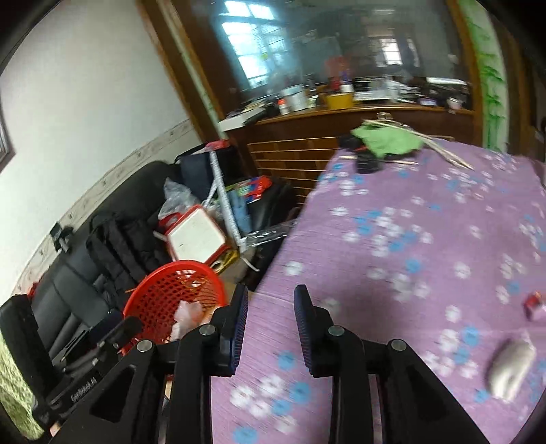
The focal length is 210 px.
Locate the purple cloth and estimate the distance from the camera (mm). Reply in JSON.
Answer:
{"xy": [427, 219], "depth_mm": 272}

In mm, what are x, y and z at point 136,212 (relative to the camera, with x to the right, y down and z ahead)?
(-717, -126, 964)

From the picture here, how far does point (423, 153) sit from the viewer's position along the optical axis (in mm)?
400

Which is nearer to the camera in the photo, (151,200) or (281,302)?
(281,302)

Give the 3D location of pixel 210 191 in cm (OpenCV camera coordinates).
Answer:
(-27.5, -20.9, 94.3)

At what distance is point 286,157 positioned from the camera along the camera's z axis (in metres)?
0.966

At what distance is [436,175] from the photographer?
33.3 cm

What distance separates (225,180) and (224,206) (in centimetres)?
25.8

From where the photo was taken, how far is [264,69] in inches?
32.97

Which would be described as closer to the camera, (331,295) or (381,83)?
(331,295)

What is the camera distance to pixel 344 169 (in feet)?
1.470

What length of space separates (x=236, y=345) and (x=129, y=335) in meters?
0.144

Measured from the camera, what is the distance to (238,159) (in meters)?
1.156

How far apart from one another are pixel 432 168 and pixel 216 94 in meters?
1.085

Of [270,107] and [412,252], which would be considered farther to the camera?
[270,107]

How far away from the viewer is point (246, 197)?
979 mm

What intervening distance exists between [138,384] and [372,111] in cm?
81.2

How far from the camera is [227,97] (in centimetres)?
99.0
